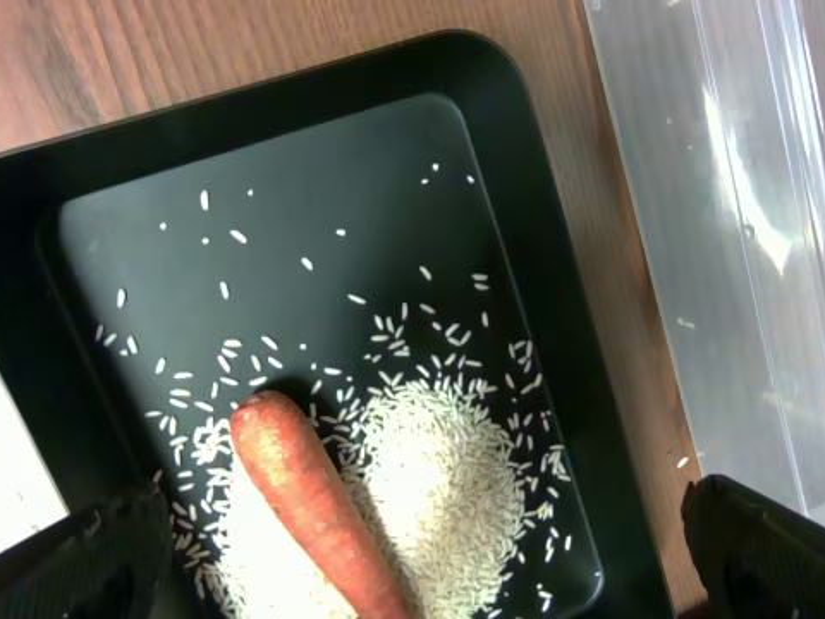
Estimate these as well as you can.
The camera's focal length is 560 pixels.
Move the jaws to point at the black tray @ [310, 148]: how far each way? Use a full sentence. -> The end effector points straight at the black tray after shifting 43 mm left and 34 mm up.
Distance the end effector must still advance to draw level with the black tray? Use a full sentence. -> Along where the gripper points, the separation between its tips and the black tray is 149 mm.
